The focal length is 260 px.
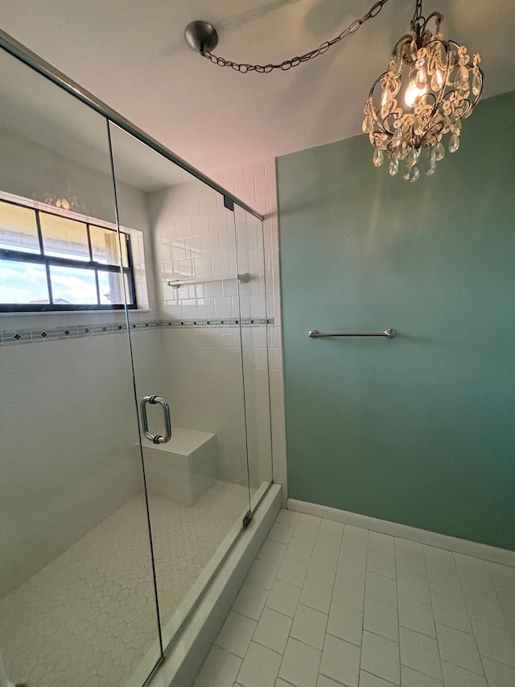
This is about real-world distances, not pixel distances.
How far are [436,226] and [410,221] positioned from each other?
4.8 inches

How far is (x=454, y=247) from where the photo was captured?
1.31 meters

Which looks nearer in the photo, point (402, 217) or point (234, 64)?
point (234, 64)

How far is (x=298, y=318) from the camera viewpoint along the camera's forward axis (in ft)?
5.46

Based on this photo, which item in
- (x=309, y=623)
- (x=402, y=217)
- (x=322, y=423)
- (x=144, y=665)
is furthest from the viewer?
(x=322, y=423)

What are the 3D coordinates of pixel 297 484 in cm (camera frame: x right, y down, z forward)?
(27, 97, 180)

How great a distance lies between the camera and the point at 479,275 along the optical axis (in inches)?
50.7

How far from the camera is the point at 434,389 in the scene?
1425 millimetres

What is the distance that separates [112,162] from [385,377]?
1915 millimetres

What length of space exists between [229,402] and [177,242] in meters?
1.22

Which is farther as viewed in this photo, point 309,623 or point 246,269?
point 246,269

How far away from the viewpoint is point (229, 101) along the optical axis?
1.16 metres

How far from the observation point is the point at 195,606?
1.12 meters

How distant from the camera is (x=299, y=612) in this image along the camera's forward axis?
3.91ft

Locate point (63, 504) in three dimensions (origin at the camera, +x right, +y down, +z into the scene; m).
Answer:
(-1.08, 0.90, 1.46)

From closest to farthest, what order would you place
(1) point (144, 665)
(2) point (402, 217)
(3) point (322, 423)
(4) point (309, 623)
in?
(1) point (144, 665)
(4) point (309, 623)
(2) point (402, 217)
(3) point (322, 423)

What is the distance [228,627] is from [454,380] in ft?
5.19

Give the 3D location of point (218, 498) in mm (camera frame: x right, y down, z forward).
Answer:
(-270, 1073, 1814)

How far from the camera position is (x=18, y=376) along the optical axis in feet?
4.28

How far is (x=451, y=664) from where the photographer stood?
100cm

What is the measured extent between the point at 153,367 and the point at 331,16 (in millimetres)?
1857

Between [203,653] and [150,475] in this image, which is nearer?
[203,653]

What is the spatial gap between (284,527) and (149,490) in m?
0.91
